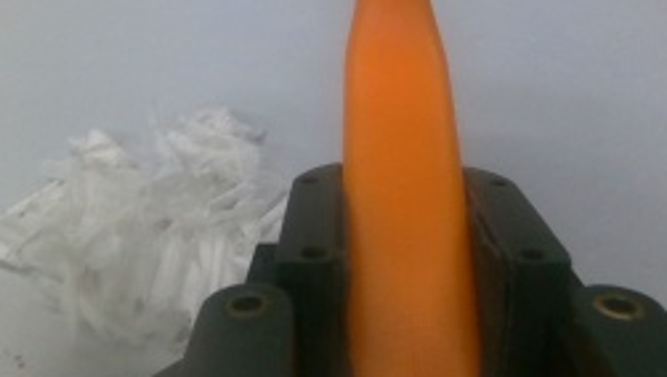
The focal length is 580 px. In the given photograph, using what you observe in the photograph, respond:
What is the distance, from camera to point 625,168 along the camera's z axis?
20.1cm

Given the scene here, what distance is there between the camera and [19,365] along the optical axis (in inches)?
7.53

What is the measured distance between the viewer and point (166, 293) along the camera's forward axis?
0.648ft

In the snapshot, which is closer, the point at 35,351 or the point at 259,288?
the point at 259,288

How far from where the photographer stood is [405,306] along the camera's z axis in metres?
0.081

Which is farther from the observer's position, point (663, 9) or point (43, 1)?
point (43, 1)

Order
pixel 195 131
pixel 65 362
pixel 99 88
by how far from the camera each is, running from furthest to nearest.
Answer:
pixel 99 88, pixel 195 131, pixel 65 362

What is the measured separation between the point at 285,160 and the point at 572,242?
0.348ft

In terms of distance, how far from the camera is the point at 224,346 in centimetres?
6.4

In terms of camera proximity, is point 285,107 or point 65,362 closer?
point 65,362

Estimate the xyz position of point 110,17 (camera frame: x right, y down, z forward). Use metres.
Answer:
(-0.109, -0.084, 0.283)

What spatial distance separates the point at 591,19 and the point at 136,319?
0.705 feet

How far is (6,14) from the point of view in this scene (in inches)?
11.64

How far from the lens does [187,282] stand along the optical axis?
0.198 meters

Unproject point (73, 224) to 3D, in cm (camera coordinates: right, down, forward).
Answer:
(-9.7, 1.3, 21.9)

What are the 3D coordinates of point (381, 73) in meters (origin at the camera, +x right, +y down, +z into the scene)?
(0.007, -0.017, 0.086)

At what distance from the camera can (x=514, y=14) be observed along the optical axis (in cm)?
24.8

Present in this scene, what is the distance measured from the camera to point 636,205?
19.2 cm

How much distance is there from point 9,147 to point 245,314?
21.8 centimetres

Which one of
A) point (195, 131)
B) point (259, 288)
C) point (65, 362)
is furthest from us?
point (195, 131)

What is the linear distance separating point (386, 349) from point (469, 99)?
0.165m

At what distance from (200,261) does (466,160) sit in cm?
10.2
